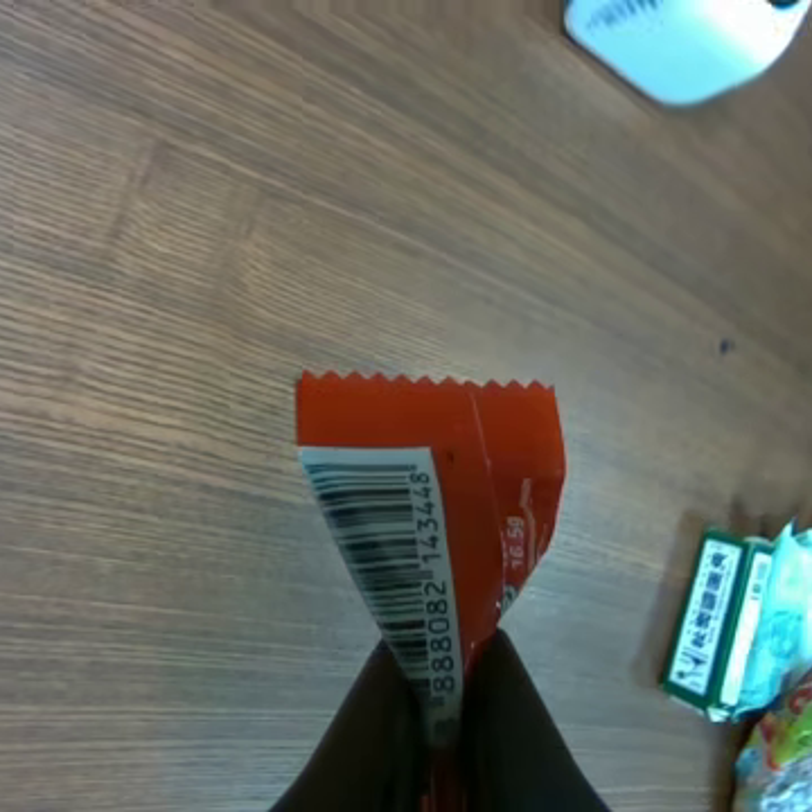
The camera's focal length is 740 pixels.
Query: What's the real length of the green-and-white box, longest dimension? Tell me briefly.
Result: Looks like 94 millimetres.
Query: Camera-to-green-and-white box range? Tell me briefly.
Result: I'd estimate 397 millimetres.
